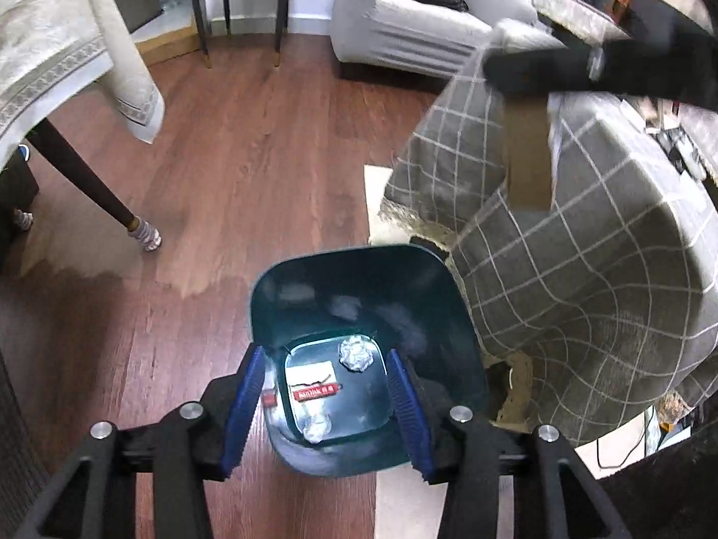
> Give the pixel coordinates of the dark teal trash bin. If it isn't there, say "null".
(x=361, y=286)
